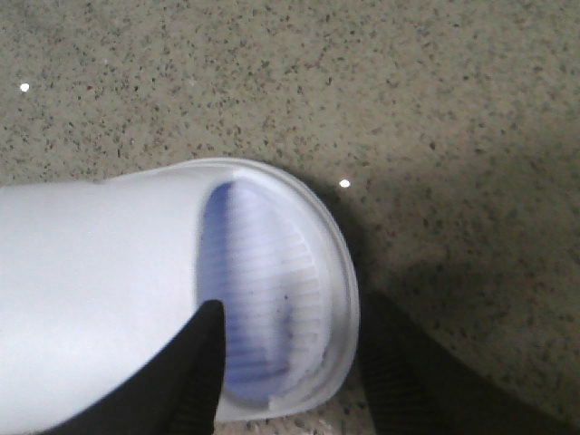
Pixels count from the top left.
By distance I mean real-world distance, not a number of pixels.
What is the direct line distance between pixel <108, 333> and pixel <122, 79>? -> around 5.7in
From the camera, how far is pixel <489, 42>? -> around 6.9in
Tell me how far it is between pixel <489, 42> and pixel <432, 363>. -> around 5.7in
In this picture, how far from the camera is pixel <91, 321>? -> around 5.6in
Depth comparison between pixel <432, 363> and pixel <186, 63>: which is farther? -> pixel <186, 63>
